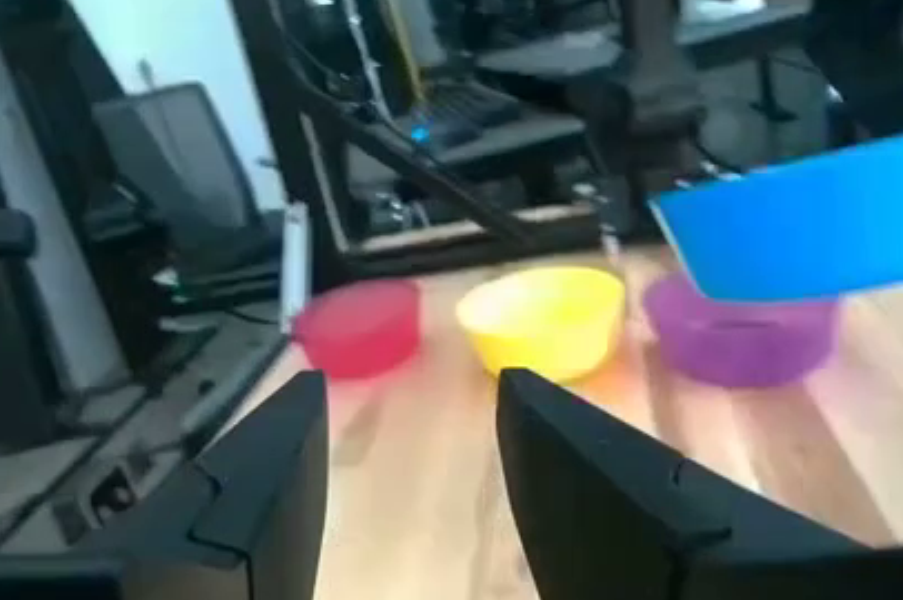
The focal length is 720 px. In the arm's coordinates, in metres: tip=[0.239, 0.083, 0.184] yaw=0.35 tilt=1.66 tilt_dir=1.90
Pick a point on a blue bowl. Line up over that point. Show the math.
Blue bowl: at (857, 218)
Going straight down, the gripper lands: below the picture
Offset right in the picture ≈ 0.146 m
Offset up in the picture ≈ 0.129 m
Picture right, in the arm's axes = (cos(yaw), sin(yaw)) = (cos(0.35), sin(0.35)) = (0.939, 0.343)
Picture up, in the arm's axes = (-sin(yaw), cos(yaw)) = (-0.343, 0.939)
Move = offset right × picture right + offset up × picture up = 0.146 × (0.939, 0.343) + 0.129 × (-0.343, 0.939) = (0.093, 0.171) m
New position = tip + move = (0.239, 0.083) + (0.093, 0.171) = (0.332, 0.254) m
Length of the move = √(0.093² + 0.171²) = 0.195 m
Lined up to begin with (within 0.02 m)? 0.195 ≥ 0.02, so no
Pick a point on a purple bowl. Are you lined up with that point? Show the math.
Purple bowl: at (732, 345)
Going straight down, the gripper lands: below the picture
Offset right in the picture ≈ 0.179 m
Offset up in the picture ≈ 0.310 m
Picture right, in the arm's axes = (cos(yaw), sin(yaw)) = (cos(0.35), sin(0.35)) = (0.939, 0.343)
Picture up, in the arm's axes = (-sin(yaw), cos(yaw)) = (-0.343, 0.939)
Move = offset right × picture right + offset up × picture up = 0.179 × (0.939, 0.343) + 0.310 × (-0.343, 0.939) = (0.062, 0.352) m
New position = tip + move = (0.239, 0.083) + (0.062, 0.352) = (0.301, 0.435) m
Length of the move = √(0.062² + 0.352²) = 0.357 m
Lined up (within 0.02 m)? 0.357 ≥ 0.02, so no
